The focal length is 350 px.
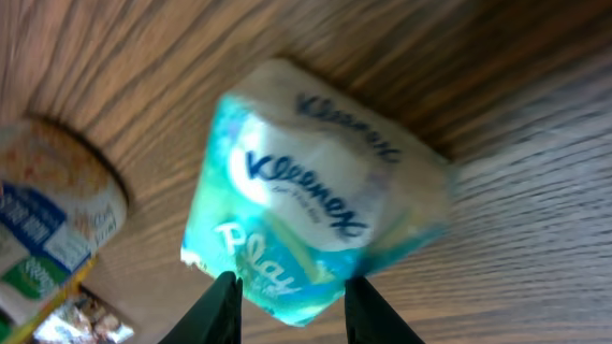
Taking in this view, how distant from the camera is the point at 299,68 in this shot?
84 mm

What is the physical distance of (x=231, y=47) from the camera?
0.087 meters

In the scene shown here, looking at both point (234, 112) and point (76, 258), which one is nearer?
point (234, 112)

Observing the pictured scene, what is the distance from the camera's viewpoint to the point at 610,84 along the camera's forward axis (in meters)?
0.062

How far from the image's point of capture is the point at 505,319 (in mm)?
114

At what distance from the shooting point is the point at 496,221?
9.0cm

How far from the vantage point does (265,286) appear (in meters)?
0.095

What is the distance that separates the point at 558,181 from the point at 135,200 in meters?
0.160

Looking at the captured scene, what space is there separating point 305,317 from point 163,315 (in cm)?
21.0

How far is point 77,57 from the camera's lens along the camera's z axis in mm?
112

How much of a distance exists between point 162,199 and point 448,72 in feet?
0.413

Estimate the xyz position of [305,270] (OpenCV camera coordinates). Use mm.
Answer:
(0, 24, 87)

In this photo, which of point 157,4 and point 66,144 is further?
point 66,144

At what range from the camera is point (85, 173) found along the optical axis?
0.461ft

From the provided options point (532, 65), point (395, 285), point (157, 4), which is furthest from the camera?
point (395, 285)

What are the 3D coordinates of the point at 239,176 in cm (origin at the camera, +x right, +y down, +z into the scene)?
(-1.5, 0.1, 7.9)

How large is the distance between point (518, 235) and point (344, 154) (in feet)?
0.181

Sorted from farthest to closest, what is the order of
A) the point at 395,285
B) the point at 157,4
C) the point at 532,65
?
the point at 395,285 > the point at 157,4 > the point at 532,65

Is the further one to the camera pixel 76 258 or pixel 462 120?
pixel 76 258

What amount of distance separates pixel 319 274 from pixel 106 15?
9.2cm

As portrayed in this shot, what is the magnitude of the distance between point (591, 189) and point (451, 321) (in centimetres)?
7.2

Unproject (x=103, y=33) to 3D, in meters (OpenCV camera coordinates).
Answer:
(-0.060, -0.041, 0.101)

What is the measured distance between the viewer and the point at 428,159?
80 millimetres
